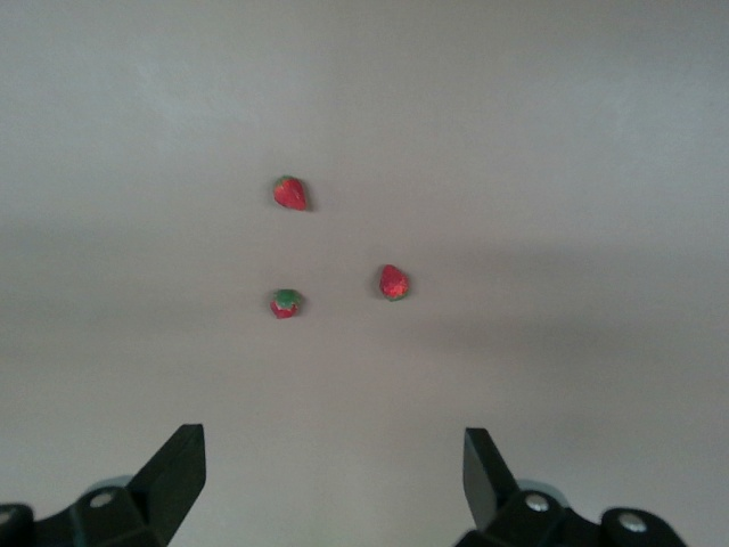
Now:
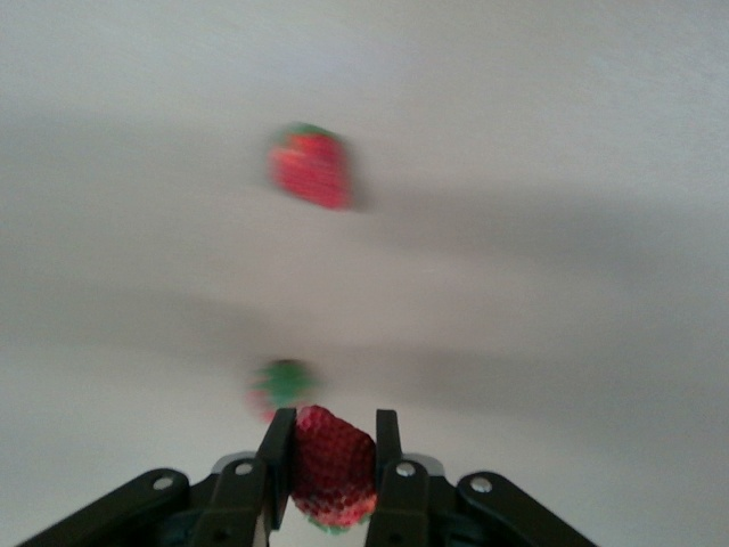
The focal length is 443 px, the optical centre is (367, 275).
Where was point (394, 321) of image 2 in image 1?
[336, 263]
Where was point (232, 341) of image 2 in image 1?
[259, 282]
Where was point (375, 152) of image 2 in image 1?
[317, 184]
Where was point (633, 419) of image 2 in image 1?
[462, 301]
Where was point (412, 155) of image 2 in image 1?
[333, 184]
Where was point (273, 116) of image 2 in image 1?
[271, 173]
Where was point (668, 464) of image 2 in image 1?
[486, 324]
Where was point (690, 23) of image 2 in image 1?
[435, 120]
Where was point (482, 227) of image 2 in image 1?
[369, 212]
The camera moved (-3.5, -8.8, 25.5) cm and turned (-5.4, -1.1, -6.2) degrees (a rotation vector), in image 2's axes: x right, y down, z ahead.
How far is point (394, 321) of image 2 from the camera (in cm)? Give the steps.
Match in image 1: (336, 263)
Lens distortion: small
Without the rotation = (336, 263) rotated by (5.4, 1.1, 6.2) degrees = (348, 218)
Parallax in y = 218 − 321 = -103 px
Pixels from centre = 218 − 275 = -57 px
Depth = (focal length × move down − pixels from centre × move ahead) / parallax = (443 × (-8.8) − (-57) × 25.5) / (-103) = (-3898.4 − (-1453.5)) / (-103) = -2444.9 / (-103) = 23.7 cm
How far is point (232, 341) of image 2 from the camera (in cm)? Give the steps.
Match in image 1: (259, 282)
Lens distortion: small
Without the rotation = (259, 282) rotated by (5.4, 1.1, 6.2) degrees = (270, 229)
Parallax in y = 229 − 341 = -112 px
Pixels from centre = 229 − 275 = -46 px
Depth = (focal length × move down − pixels from centre × move ahead) / parallax = (443 × (-8.8) − (-46) × 25.5) / (-112) = (-3898.4 − (-1173)) / (-112) = -2725.4 / (-112) = 24.3 cm
